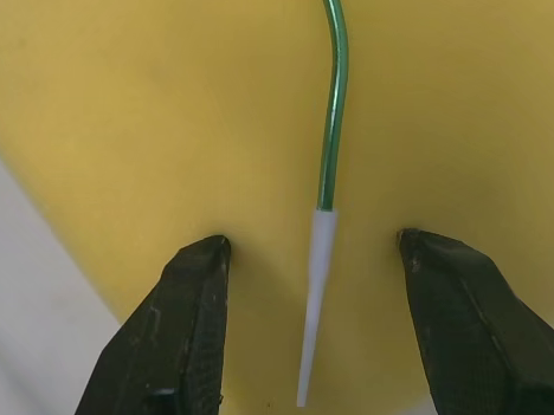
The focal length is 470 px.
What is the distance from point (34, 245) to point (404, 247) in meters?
0.082

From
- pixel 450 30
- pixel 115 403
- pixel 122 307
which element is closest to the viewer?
pixel 115 403

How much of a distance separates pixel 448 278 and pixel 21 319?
3.92 inches

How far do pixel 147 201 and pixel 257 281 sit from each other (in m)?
0.029

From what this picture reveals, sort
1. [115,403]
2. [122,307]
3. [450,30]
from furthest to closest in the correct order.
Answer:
[122,307], [450,30], [115,403]

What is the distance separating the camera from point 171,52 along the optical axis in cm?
9.1

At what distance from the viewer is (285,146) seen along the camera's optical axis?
92mm

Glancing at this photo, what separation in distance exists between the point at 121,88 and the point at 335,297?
2.45 inches

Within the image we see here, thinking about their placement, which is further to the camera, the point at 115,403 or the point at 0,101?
the point at 0,101

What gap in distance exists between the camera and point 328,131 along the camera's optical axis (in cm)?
9.0

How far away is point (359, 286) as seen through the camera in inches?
3.79

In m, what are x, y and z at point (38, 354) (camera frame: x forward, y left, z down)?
(0.115, 0.059, 0.037)

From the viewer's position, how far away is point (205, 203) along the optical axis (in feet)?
0.318

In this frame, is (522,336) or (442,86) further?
(442,86)

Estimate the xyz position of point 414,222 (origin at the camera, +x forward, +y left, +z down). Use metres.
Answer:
(0.093, -0.028, 0.003)

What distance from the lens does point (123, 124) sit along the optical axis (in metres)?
0.095

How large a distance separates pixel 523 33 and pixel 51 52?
94 millimetres

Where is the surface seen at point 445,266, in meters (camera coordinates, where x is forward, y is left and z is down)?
(0.076, -0.028, 0.010)

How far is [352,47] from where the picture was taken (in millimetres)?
86

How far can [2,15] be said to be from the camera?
0.306ft

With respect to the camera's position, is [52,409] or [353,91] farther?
[52,409]

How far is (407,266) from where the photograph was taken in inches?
3.31

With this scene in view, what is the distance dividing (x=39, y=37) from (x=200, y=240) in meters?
0.054
